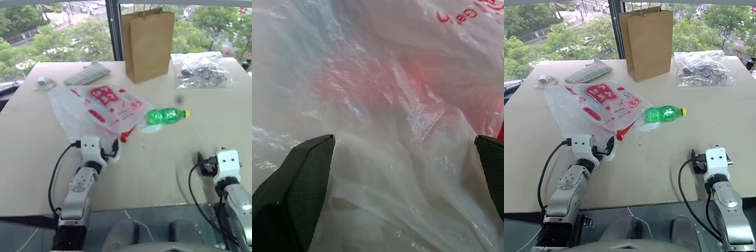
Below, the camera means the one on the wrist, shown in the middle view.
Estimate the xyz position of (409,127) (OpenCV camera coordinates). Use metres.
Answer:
(0.016, 0.001, 0.104)

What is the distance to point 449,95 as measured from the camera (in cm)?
11.1

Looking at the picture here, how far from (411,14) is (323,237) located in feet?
0.36

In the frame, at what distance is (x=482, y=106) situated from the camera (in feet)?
0.35

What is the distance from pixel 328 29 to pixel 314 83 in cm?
3.3

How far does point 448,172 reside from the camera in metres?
0.09

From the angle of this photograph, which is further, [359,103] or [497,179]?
[359,103]

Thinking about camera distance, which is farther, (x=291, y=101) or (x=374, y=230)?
(x=291, y=101)

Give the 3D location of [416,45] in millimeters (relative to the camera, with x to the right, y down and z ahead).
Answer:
(20, -43, 110)

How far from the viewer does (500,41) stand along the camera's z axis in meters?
0.10

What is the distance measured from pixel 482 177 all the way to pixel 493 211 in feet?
0.05

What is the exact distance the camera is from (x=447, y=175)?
9.2 cm

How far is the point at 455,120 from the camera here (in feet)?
0.34

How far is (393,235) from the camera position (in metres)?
0.08

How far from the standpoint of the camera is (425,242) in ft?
0.26

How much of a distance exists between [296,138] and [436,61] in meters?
0.08

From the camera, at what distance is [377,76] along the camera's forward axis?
114 millimetres

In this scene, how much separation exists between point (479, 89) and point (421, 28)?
1.72 inches

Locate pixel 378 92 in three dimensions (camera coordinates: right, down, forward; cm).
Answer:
(0.0, -1.8, 11.1)

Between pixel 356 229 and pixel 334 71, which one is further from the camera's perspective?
pixel 334 71
